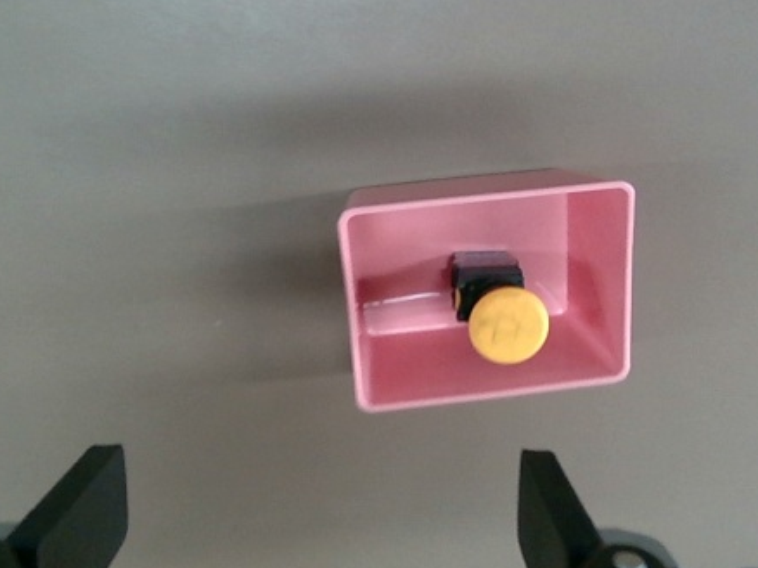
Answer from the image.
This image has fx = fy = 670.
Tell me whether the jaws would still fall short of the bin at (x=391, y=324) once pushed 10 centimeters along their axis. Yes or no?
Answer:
yes
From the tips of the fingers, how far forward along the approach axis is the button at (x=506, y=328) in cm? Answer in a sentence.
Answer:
That'd be 16.2 centimeters.
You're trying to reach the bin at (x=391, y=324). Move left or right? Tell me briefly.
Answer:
Right, no doubt.
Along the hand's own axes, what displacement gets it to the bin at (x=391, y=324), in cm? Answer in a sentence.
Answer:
Move 2.5 centimeters to the right, 3.1 centimeters down and 24.3 centimeters forward.
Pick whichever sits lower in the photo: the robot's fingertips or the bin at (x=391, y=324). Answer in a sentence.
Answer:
The robot's fingertips are lower in the photo.
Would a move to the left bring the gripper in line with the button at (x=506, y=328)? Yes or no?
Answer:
no
